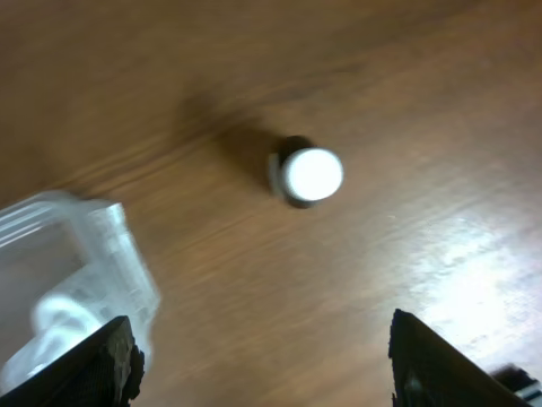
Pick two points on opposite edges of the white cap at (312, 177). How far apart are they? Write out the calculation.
True size ≈ 3.0 cm
Endpoints: (312, 148), (312, 200)
Size in the image = 200 - 148 = 52 px
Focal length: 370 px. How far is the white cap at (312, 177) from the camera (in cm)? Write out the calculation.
Distance = focal length × true size / size in the image = 370 × 3.0 / 52 = 21.3 cm
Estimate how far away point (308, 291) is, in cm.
33.4
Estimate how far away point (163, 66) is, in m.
0.31
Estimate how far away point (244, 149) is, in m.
0.32
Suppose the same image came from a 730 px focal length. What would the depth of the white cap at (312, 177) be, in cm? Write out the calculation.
Distance = focal length × true size / size in the image = 730 × 3.0 / 52 = 42.1 cm
